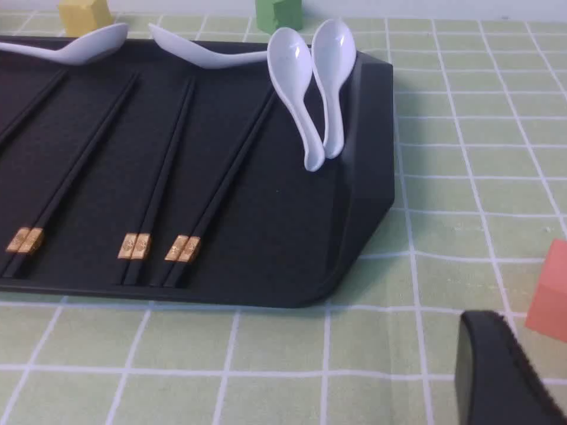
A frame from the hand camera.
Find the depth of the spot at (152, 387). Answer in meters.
0.273 m

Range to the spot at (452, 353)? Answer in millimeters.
274 mm

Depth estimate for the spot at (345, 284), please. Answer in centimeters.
31.3 cm

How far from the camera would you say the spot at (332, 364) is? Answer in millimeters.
273 mm

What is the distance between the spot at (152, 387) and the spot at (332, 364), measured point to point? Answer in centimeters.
9.1 cm

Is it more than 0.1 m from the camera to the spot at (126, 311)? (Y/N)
Y

